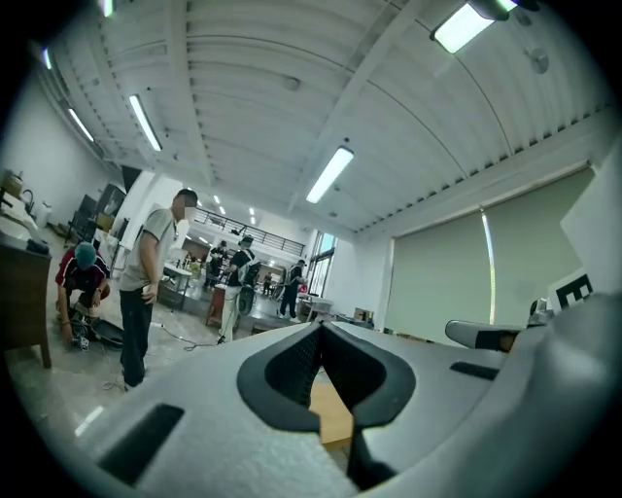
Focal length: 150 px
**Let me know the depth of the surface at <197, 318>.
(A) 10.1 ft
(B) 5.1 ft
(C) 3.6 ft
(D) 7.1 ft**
D

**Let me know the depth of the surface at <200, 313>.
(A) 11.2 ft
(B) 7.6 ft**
B

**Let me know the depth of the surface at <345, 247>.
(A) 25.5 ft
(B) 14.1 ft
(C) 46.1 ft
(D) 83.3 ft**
B

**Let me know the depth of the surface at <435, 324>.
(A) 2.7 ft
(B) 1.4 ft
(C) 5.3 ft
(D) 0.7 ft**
C

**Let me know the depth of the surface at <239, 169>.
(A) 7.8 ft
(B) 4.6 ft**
A

